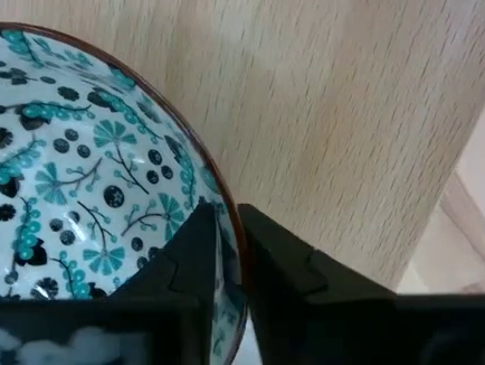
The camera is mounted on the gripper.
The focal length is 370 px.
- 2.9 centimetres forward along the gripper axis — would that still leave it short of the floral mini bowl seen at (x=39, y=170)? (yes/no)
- yes
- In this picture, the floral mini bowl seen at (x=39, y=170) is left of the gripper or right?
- Should be left.
